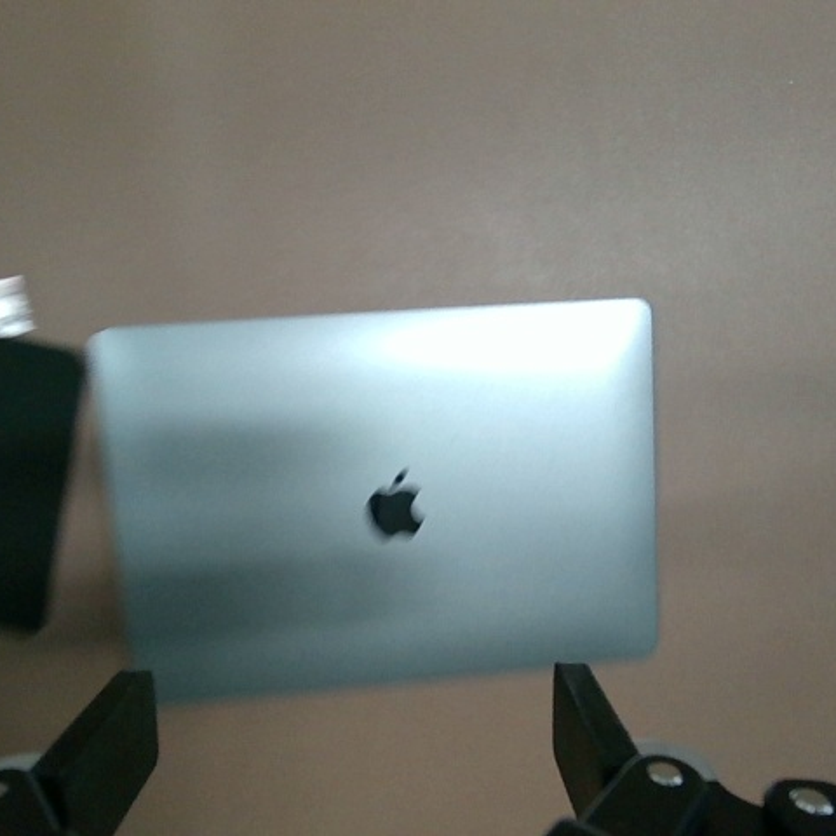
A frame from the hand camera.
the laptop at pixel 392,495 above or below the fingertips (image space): Above.
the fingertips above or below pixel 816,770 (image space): Above.
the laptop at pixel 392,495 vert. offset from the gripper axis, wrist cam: 0.5 cm up.
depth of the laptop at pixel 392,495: 37.7 cm.
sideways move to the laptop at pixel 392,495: 0.5 cm to the right.
